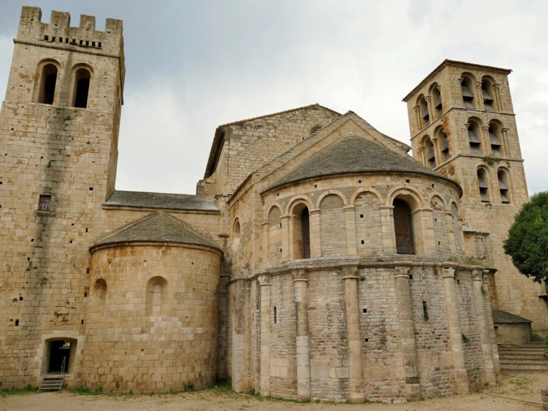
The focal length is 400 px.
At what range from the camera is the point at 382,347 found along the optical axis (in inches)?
516

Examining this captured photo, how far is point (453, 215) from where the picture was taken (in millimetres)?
16034

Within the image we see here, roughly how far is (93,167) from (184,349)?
10.4m

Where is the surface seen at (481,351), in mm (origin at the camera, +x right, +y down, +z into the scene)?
(7729, 5439, 14836)

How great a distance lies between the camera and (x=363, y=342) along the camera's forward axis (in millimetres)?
13199

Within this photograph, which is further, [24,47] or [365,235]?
[24,47]

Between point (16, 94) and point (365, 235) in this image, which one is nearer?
point (365, 235)

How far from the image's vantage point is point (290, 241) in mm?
15466

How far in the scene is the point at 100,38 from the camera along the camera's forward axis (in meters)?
22.4

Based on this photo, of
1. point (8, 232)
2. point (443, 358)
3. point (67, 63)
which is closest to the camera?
point (443, 358)

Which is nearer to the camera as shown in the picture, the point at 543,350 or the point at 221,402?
the point at 221,402

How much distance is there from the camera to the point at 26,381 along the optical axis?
16884mm

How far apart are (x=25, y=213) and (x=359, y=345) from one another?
632 inches

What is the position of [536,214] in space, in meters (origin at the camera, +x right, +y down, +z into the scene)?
(14.74, 0.52, 22.35)

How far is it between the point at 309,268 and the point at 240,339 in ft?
15.7

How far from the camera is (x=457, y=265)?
574 inches

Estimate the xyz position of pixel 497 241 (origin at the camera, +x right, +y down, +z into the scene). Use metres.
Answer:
(15.81, 2.52, 28.08)

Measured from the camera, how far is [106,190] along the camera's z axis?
20190 mm

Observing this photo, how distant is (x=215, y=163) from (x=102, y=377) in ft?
45.6

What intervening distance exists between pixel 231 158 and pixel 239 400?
38.9 feet

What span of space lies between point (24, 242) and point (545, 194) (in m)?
27.4

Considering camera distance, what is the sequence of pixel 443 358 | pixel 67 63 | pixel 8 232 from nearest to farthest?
pixel 443 358
pixel 8 232
pixel 67 63

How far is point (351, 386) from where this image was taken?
12.8 metres
